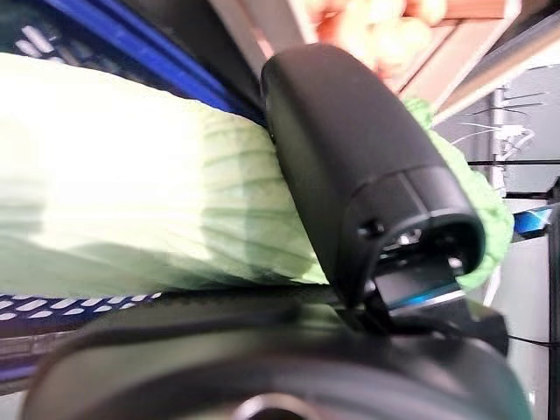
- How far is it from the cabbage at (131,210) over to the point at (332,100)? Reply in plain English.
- Straight line: 6.8 cm.
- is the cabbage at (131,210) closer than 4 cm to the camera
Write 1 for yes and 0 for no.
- 0
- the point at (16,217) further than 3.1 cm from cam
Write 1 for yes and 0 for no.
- 1
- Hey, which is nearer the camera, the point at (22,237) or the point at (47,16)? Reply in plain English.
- The point at (22,237) is nearer the lens.
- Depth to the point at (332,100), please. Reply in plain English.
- It's about 6.6 cm away.
